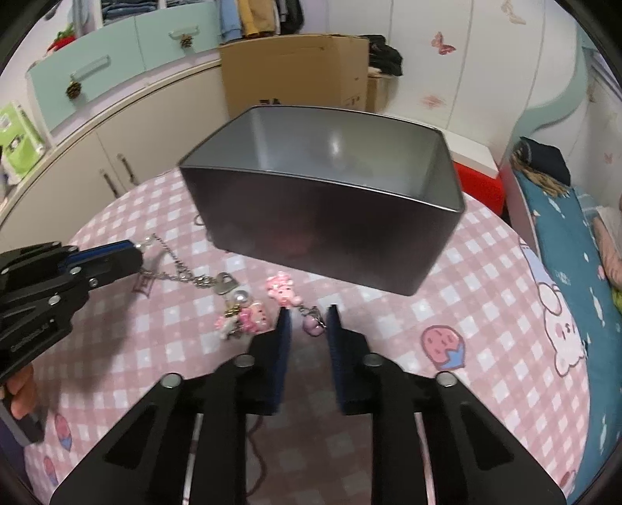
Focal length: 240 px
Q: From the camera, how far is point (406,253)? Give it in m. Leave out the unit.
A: 0.108
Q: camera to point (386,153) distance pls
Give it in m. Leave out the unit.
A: 0.160
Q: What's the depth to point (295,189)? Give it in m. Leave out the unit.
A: 0.098
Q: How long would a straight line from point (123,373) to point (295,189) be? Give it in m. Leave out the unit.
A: 0.151
